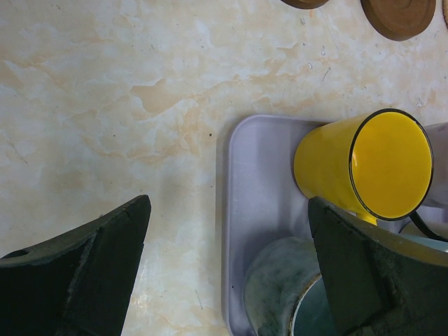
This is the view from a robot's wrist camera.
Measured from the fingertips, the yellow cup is 196mm away.
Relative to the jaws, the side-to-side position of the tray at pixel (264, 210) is 35mm to the right.
